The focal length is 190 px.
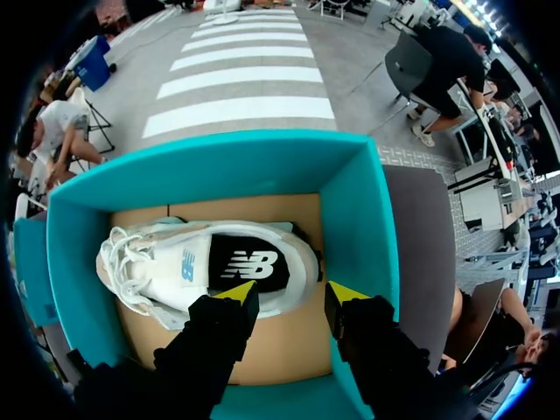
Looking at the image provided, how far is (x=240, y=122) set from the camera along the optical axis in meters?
1.079

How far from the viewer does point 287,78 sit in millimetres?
1220

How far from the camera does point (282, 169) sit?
15.8cm

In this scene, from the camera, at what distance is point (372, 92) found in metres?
1.341

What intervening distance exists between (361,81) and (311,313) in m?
1.885

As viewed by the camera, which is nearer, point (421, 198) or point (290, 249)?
point (290, 249)

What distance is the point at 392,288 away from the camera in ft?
0.339

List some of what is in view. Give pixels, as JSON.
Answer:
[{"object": "sneaker", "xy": [211, 267]}]

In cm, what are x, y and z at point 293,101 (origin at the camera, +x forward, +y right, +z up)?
(116.1, 0.9, 83.3)

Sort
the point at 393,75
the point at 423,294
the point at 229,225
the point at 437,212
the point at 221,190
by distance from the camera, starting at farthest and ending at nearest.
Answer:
1. the point at 393,75
2. the point at 437,212
3. the point at 423,294
4. the point at 221,190
5. the point at 229,225

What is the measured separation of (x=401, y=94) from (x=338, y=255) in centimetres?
200.6

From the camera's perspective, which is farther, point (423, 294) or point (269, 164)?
point (423, 294)

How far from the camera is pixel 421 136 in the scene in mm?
1273

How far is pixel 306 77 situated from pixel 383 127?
2.544ft

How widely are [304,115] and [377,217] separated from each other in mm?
1242

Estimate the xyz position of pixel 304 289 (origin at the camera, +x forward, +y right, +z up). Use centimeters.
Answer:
(10.9, 0.8, -4.6)

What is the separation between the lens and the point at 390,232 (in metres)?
0.109

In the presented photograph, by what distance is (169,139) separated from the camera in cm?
100.5
